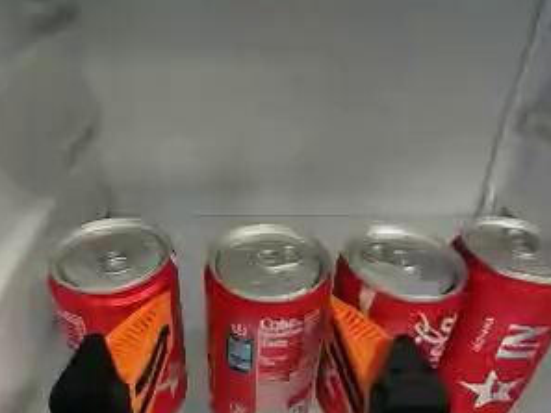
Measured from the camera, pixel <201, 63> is 14.7 inches away.
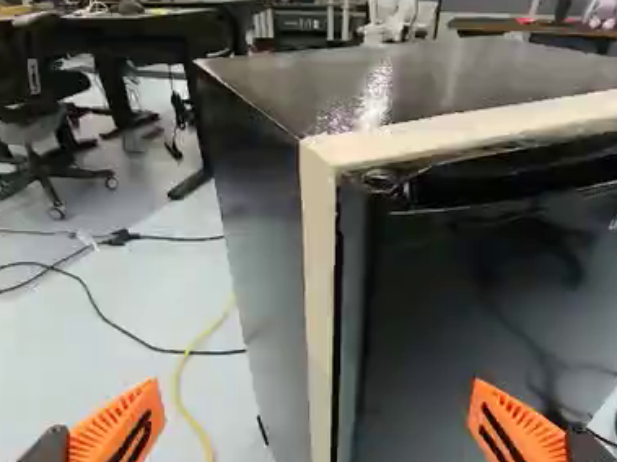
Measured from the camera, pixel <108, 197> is 87.0 inches away.
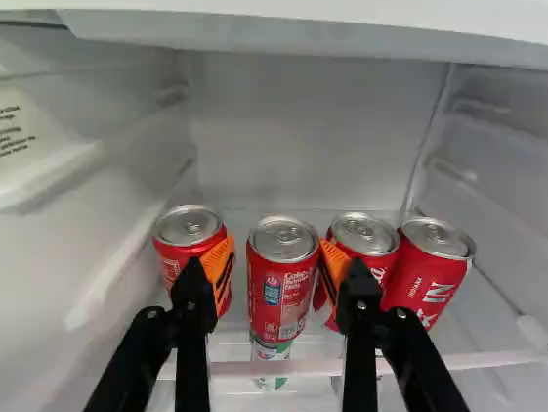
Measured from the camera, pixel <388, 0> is 3.0 inches away.
